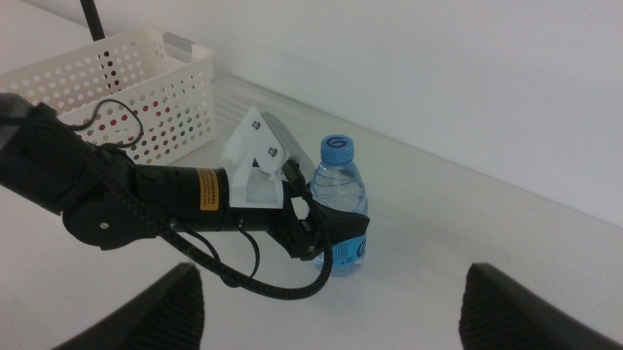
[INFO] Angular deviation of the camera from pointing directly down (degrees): 52
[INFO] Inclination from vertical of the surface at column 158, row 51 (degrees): 5
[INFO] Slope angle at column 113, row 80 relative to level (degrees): 87
